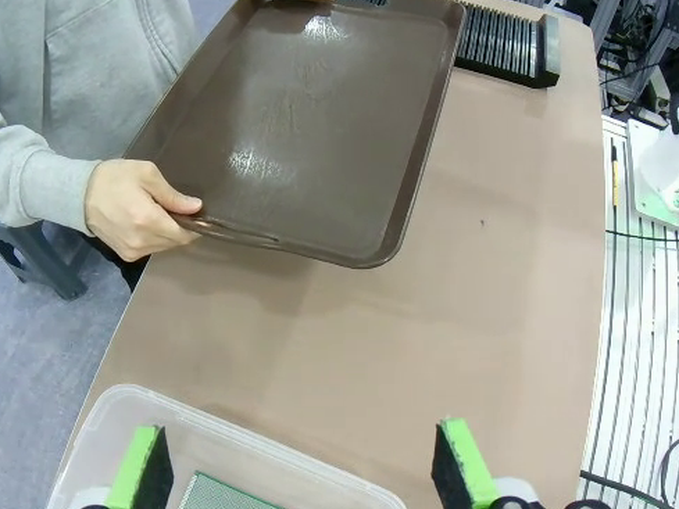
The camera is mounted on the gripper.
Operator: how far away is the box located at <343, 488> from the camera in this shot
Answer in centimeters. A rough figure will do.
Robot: About 43 cm from the camera.
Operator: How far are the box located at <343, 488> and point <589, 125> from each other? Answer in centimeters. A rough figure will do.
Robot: That's roughly 68 cm.
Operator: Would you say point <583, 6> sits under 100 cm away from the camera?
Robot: No.
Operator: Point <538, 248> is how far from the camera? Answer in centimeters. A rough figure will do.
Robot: Somewhere near 64 cm.
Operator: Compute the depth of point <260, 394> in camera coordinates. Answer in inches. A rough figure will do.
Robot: Roughly 22 in.
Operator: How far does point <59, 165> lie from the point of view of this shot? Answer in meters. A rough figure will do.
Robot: The camera is 0.41 m from point <59, 165>.
